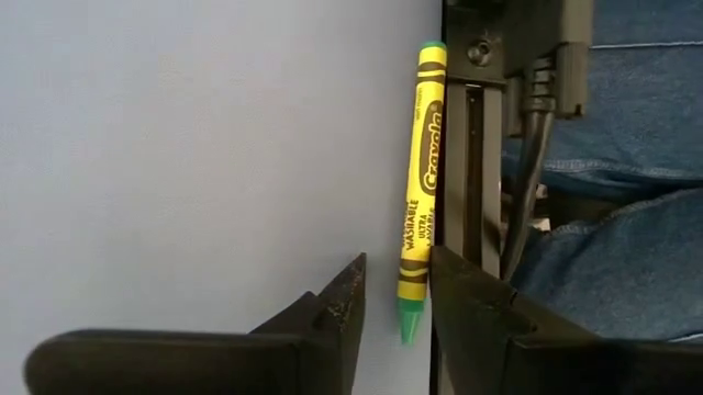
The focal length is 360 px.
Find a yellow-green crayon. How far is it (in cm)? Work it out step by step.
Location: (423, 166)
Edge pixels: (408, 342), (434, 42)
Apparent size = √((434 - 408)² + (342 - 42)²) = 301 px
Actual size ≈ 9.0 cm
Distance from the camera = focal length · actual size / apparent size = 360 · 9.0 / 301 = 10.8 cm
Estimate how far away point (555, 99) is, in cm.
9.3
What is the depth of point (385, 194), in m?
0.108
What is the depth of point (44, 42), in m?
0.099
